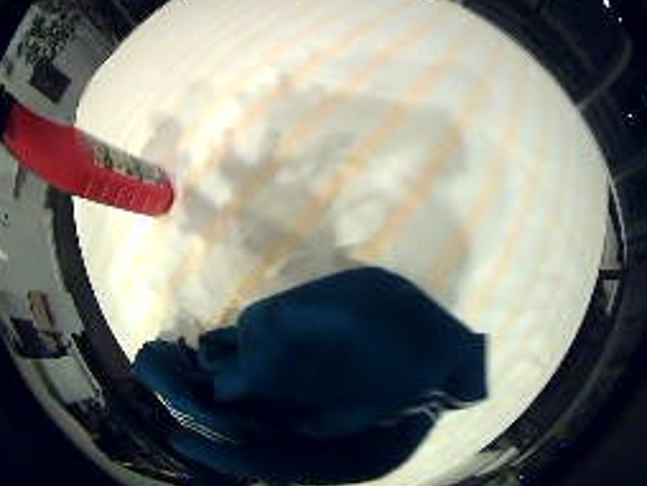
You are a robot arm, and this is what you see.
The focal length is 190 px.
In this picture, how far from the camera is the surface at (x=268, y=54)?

18.7 centimeters

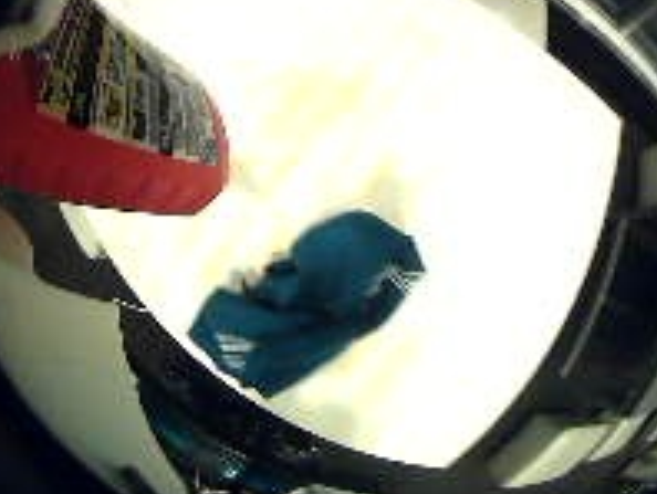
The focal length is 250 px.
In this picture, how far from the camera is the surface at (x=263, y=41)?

37.3 centimeters

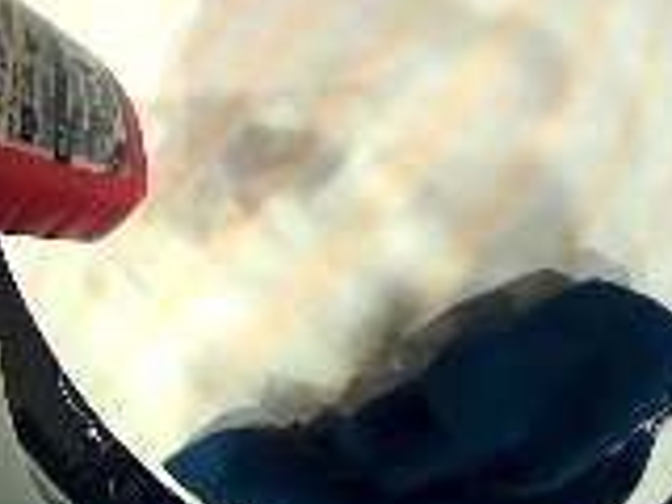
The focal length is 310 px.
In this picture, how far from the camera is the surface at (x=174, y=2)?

21.6 centimeters

